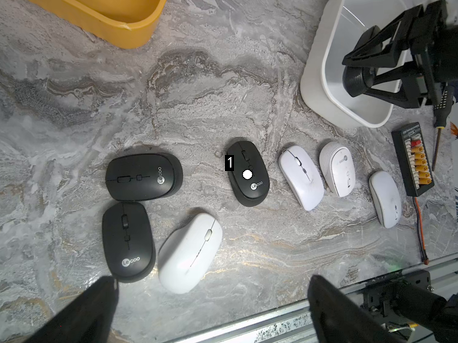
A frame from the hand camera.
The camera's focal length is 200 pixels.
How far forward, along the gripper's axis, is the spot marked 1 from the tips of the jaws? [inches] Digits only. 8.2
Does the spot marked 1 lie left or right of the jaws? right
